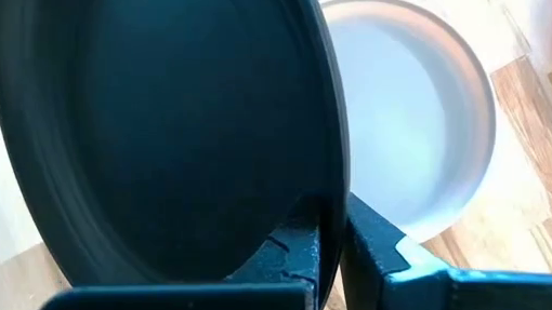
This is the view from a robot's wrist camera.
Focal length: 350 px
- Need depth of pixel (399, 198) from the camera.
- about 26.2 cm
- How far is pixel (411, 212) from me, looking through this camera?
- about 26.0 cm
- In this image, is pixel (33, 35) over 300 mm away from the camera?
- no
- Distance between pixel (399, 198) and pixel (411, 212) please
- about 1.4 cm
